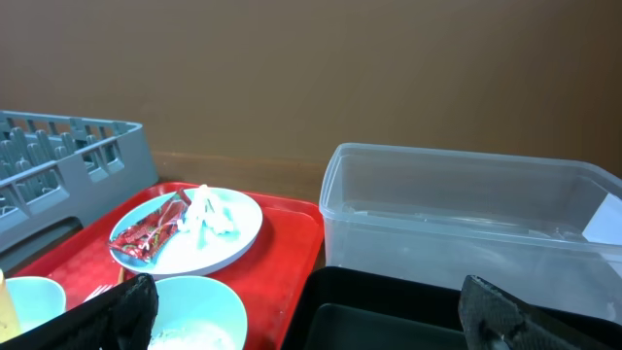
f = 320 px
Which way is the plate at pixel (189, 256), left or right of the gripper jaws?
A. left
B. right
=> A. left
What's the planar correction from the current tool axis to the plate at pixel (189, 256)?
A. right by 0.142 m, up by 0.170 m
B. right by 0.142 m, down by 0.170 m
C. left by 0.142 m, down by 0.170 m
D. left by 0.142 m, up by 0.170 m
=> C. left by 0.142 m, down by 0.170 m
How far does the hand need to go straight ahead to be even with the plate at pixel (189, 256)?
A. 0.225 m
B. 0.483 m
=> A. 0.225 m
